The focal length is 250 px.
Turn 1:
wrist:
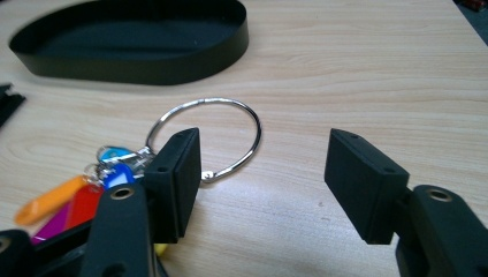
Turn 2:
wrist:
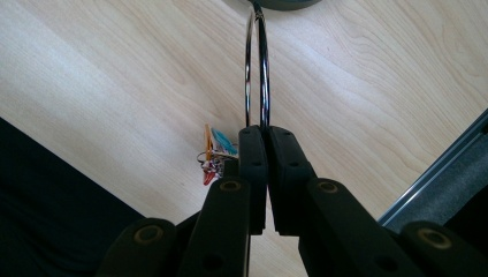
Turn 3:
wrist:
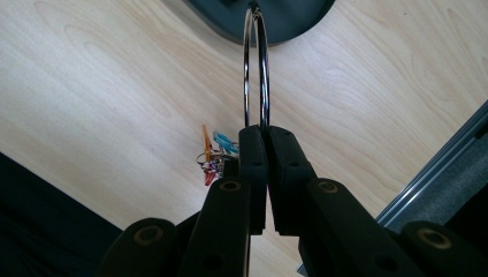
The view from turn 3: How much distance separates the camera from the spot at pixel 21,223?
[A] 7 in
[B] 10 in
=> [B]
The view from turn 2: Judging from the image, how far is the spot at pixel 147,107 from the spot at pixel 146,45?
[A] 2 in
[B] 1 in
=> [A]
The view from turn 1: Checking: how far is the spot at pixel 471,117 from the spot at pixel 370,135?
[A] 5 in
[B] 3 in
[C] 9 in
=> [B]
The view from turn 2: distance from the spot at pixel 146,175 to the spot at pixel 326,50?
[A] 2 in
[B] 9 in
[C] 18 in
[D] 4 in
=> [B]
